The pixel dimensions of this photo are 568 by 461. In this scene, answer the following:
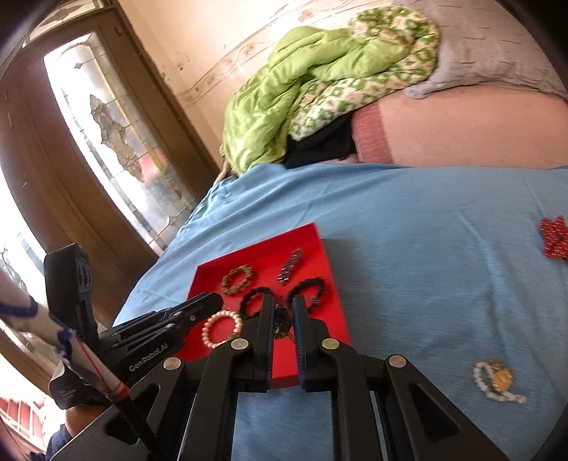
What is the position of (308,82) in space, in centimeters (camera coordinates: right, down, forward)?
(8.4, -49.4, 52.5)

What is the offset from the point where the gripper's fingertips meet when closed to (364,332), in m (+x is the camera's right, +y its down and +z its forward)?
(0.091, 0.060, 0.085)

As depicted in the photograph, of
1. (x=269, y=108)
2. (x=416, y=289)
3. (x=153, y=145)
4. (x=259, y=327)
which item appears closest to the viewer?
(x=259, y=327)

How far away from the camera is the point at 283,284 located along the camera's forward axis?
31.9 cm

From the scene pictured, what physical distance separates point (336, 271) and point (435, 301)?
14.6 centimetres

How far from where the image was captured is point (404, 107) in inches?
14.78

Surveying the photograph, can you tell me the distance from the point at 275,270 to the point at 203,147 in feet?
3.413

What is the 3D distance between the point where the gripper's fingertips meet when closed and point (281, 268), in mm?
217

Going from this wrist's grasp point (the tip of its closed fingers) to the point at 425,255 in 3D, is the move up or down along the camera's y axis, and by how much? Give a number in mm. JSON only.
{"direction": "up", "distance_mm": 22}

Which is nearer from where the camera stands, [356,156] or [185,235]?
[356,156]

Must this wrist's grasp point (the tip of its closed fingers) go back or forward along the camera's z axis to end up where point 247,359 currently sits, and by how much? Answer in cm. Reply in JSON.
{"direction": "back", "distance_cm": 5.6}

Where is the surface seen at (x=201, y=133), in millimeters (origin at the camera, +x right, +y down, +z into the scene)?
(-448, -635, 1067)

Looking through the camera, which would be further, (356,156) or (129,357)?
(356,156)

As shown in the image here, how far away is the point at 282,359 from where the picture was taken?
0.229 metres

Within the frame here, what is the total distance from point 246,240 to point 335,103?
41.4cm

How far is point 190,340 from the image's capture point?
0.985ft

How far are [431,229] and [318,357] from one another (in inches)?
11.60

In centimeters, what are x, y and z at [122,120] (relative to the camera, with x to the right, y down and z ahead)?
(-77.8, -61.3, 73.0)

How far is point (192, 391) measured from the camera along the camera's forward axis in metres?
0.060

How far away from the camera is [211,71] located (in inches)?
31.40

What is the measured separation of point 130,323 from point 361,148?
2.028 feet

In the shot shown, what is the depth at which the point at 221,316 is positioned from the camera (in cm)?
31.3

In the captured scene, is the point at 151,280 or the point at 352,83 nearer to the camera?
the point at 352,83

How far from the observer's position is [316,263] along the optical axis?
325mm

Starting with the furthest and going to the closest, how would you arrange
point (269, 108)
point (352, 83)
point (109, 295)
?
point (109, 295) > point (269, 108) > point (352, 83)

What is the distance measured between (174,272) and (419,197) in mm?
550

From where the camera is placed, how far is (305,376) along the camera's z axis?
2.55 inches
